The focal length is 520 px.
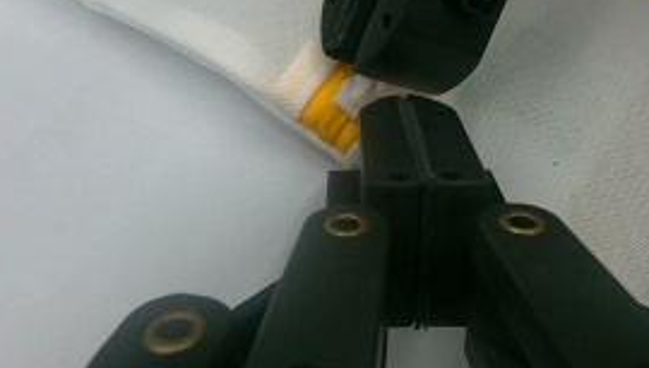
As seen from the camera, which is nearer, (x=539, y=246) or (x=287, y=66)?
(x=539, y=246)

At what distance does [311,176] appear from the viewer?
118 mm

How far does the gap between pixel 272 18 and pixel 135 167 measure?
4.9 centimetres

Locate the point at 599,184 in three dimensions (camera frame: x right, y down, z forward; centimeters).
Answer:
(5.9, 0.0, 10.7)

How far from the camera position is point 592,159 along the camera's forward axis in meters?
0.110

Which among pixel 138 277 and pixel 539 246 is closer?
pixel 539 246

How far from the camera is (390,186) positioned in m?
0.078

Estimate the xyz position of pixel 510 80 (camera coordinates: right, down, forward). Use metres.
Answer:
(0.045, -0.025, 0.121)

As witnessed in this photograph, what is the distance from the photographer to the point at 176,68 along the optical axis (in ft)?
0.451

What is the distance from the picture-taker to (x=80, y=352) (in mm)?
108

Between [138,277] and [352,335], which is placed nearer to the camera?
[352,335]

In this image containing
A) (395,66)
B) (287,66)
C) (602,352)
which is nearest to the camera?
(602,352)

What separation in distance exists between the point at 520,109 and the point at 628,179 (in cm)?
2.8

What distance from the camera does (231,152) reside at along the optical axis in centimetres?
12.4

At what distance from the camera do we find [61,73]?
143 millimetres

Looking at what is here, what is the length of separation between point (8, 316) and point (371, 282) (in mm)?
87

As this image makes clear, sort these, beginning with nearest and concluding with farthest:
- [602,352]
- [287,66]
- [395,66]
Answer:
[602,352] → [395,66] → [287,66]

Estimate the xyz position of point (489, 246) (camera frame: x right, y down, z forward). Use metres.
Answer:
(0.022, 0.008, 0.068)

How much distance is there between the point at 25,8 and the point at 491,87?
0.134 m

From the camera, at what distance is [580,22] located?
0.125 meters

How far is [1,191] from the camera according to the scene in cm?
12.8

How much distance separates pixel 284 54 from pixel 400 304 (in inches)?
2.70

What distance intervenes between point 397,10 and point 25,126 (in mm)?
99
